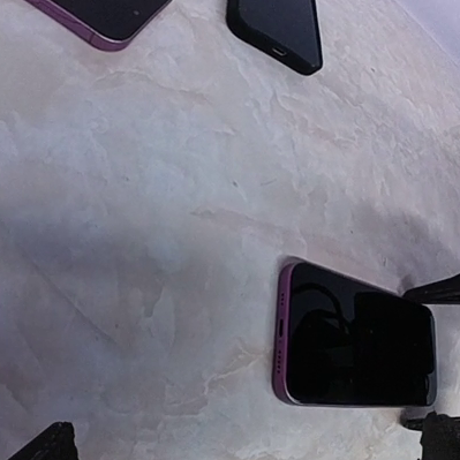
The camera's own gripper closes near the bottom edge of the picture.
With respect to the gripper tips, the lateral displacement of the black phone case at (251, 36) is 4 mm right.
The approach-axis offset between the TCP and the black phone case is 197 mm.
